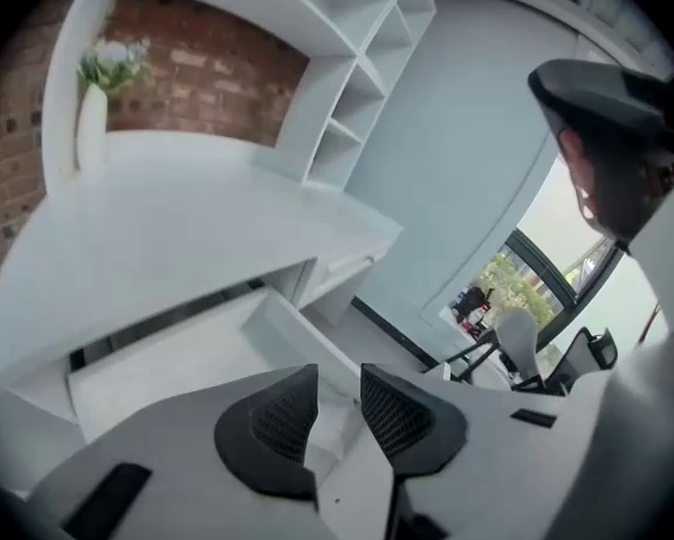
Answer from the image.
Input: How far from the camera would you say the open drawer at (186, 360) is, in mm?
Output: 202 millimeters.
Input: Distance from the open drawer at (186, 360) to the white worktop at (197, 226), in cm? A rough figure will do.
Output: 20 centimeters.
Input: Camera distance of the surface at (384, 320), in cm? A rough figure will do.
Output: 123 centimeters.
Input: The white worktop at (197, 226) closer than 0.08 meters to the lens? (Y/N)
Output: N.
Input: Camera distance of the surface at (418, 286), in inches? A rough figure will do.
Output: 42 inches.
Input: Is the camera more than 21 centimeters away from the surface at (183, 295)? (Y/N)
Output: N.
